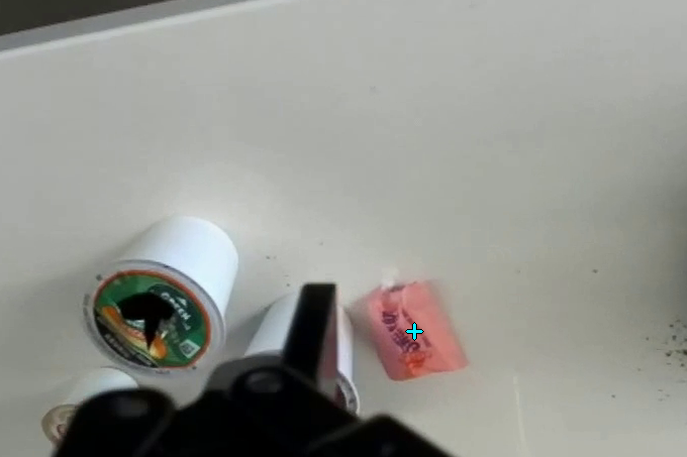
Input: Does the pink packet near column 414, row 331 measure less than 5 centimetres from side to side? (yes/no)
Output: yes
